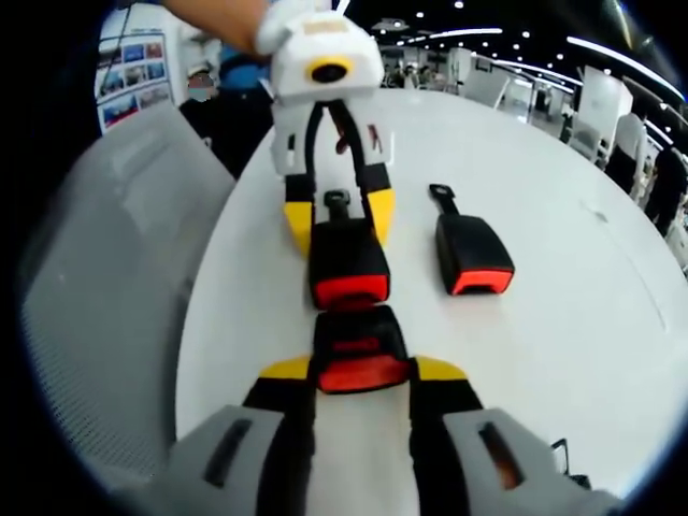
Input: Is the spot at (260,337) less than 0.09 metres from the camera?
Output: no
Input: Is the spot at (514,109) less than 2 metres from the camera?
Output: no
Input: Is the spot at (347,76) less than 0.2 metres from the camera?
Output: yes
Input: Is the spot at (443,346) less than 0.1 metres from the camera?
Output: no
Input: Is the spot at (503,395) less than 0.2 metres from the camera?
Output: yes
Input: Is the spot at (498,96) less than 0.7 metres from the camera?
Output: no
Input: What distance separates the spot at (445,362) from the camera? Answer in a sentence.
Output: From the viewpoint of this photo, the spot at (445,362) is 0.095 metres away.
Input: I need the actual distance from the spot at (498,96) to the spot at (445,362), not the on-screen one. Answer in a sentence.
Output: Measured in 3D, the distance from the spot at (498,96) to the spot at (445,362) is 1.607 metres.
